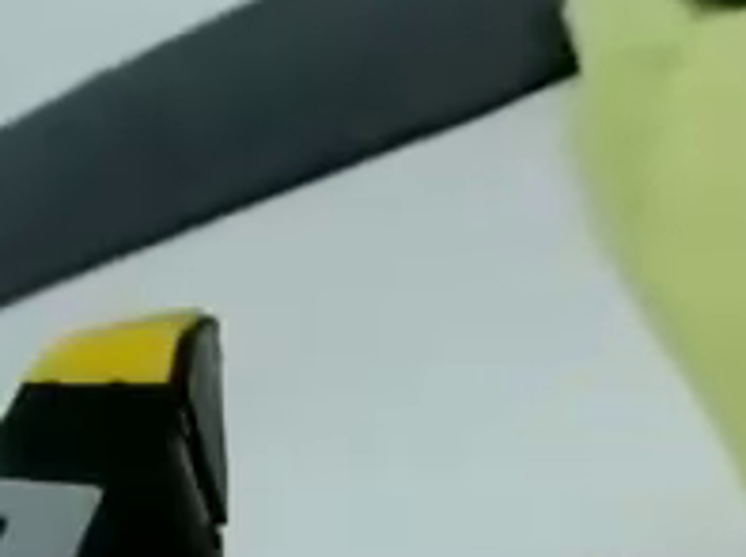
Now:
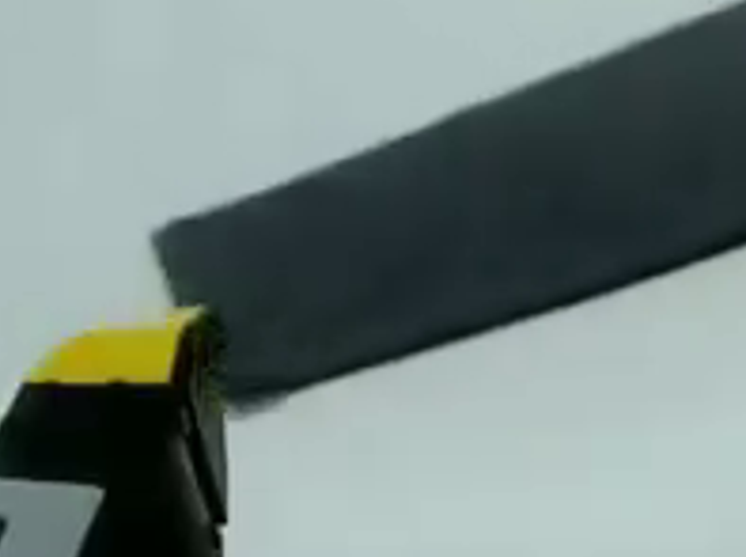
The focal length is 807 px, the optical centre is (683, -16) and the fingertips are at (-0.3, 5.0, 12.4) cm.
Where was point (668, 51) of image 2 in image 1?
[285, 1]
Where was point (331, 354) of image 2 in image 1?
out of view
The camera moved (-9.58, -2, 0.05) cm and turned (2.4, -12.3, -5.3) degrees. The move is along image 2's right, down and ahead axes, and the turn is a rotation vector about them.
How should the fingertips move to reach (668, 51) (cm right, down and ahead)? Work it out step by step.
Match in image 1: (285, 1)
Lens distortion: too large to triangulate
Estimated depth ≈ 35.0 cm
Right of the camera = (x − centre x) × depth / focal length = (668 − 683) × 35.0 / 807 = -0.7 cm
Down from the camera = (y − centre y) × depth / focal length = (51 − (-16)) × 35.0 / 807 = 2.9 cm
Offset = (right, down, depth) − fingertips = (-0.7, 2.9, 35.0) − (-0.3, 5.0, 12.4) = (-0.4, -2.1, 22.6) cm
Between the fingers? no
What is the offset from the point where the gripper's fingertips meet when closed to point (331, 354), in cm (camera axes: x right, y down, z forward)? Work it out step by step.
Match in image 1: out of view, so can't triangulate
Estimated depth ≈ 20.5 cm
Right of the camera ≈ -10.5 cm
Down from the camera ≈ 11.0 cm
Offset = (right, down, depth) − fingertips = (-10.5, 11.0, 20.5) − (-0.3, 5.0, 12.4) = (-10.2, 6.0, 8.1) cm
Between the fingers? no
